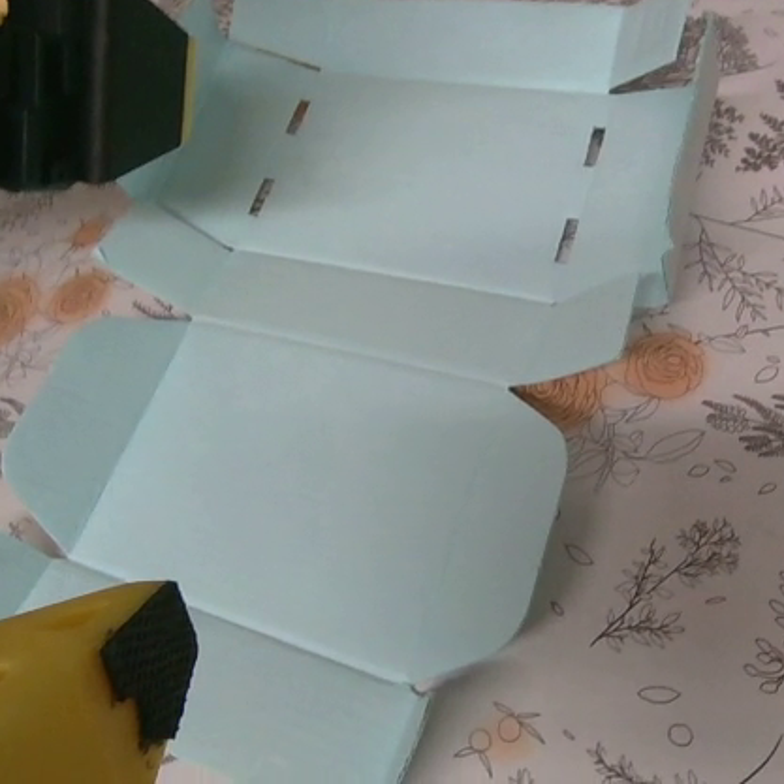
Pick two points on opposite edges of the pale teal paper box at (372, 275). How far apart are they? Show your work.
Real size ≈ 29.1 cm
Edge pixels: (197, 669), (494, 3)
Size in the image = √((494 - 197)² + (669 - 3)²) = 729 px
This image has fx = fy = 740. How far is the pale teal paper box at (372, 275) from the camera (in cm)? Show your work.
Depth = focal length × real size / size in the image = 740 × 29.1 / 729 = 29.5 cm
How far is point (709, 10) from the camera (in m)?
0.348
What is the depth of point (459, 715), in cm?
21.4
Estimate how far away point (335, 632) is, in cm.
23.3
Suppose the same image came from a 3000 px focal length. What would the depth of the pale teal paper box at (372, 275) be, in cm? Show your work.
Depth = focal length × real size / size in the image = 3000 × 29.1 / 729 = 119.8 cm
